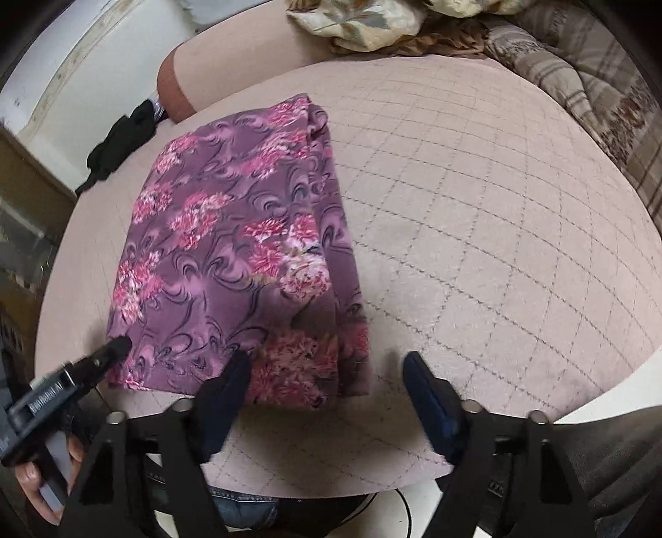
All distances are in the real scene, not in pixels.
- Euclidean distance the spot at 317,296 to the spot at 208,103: 64.2 cm
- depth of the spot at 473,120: 19.6 cm
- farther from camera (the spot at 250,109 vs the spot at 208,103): The spot at 208,103
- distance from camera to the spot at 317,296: 12.9 cm
